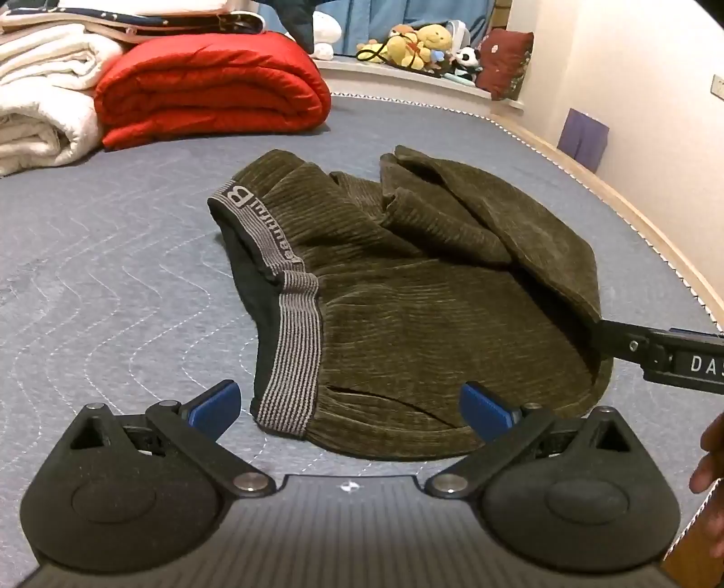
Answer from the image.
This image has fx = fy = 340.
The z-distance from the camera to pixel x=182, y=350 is 0.276 metres.
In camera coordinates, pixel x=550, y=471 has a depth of 0.057 metres.
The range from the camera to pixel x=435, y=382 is 0.270 metres.
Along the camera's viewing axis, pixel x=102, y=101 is 0.514 metres out.
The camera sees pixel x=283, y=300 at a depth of 0.302 metres.
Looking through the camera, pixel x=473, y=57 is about 1.196 metres away.
